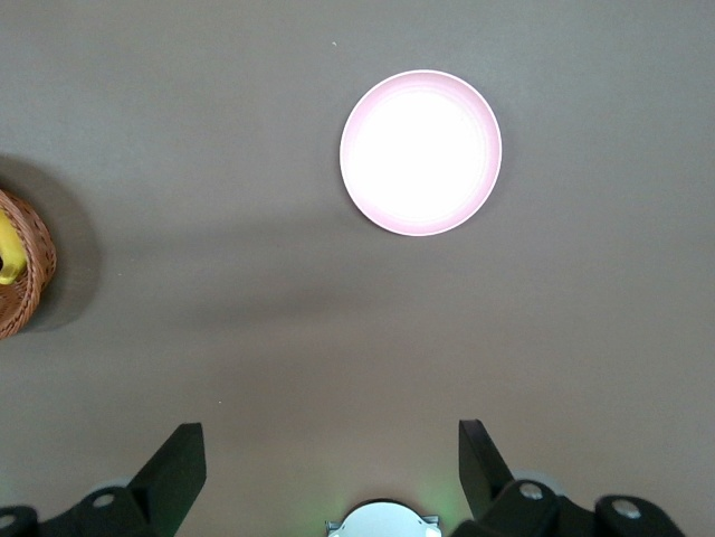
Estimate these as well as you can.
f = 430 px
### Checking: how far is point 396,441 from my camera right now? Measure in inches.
25.6 in

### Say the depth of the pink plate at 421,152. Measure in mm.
537 mm

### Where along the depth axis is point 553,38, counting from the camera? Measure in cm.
50.6 cm

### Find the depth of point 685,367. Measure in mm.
603 mm

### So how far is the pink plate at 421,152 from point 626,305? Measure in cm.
34.9 cm

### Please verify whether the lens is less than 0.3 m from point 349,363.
no

